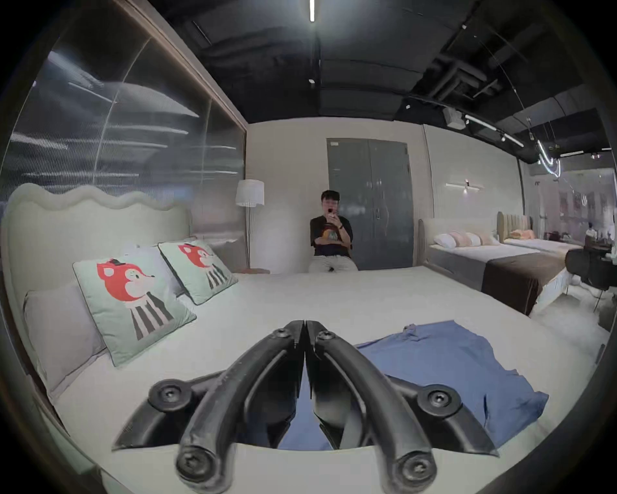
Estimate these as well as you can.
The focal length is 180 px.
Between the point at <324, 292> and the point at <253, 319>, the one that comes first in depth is the point at <253, 319>.
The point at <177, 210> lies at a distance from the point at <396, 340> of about 63.2 in.
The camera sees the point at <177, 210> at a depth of 47.4 in.
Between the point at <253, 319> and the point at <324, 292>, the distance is 16.2 in.
